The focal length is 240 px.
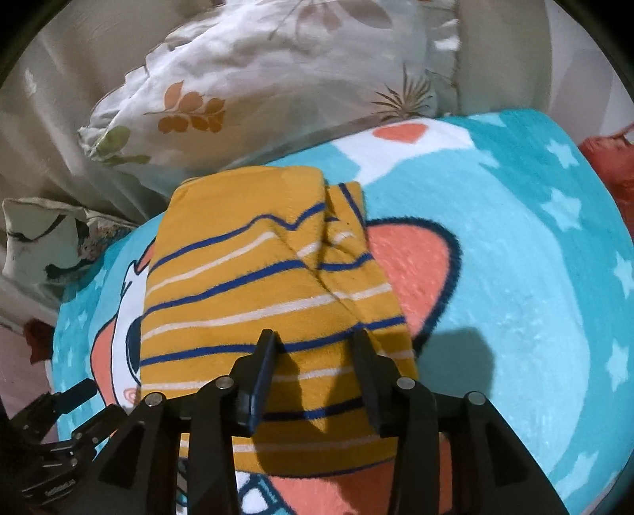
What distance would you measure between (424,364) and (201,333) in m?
0.146

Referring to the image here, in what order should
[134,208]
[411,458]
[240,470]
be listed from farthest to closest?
[134,208] > [240,470] > [411,458]

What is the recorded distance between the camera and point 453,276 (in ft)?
0.503

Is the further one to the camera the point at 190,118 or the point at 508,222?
the point at 190,118

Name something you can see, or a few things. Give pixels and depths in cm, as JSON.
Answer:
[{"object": "garment", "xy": [254, 293], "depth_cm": 13.8}]

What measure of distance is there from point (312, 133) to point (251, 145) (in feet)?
0.235

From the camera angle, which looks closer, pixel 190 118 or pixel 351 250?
pixel 351 250

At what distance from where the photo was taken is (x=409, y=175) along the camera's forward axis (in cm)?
19.9

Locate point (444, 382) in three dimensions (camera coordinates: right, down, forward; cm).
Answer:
(8.6, 7.3, 12.9)

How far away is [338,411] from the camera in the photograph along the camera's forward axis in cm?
10.2

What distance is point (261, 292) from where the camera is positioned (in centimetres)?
13.7

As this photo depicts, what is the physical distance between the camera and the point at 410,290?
16.3 centimetres

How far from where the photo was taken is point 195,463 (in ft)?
0.132

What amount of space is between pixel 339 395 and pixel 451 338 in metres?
0.088

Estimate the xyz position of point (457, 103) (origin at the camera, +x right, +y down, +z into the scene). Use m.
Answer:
(0.188, -0.217, 0.218)

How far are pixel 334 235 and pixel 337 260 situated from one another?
19 mm

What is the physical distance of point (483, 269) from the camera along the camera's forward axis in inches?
5.75

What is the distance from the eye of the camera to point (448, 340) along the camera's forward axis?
0.139 metres
